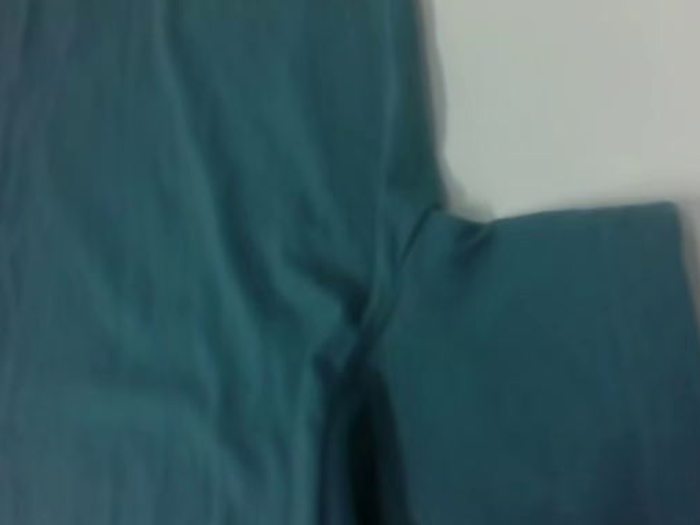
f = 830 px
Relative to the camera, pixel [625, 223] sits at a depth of 230 mm.
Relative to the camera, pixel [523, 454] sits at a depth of 228 mm.
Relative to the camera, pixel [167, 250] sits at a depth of 352 mm.
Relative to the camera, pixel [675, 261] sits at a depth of 218 mm.
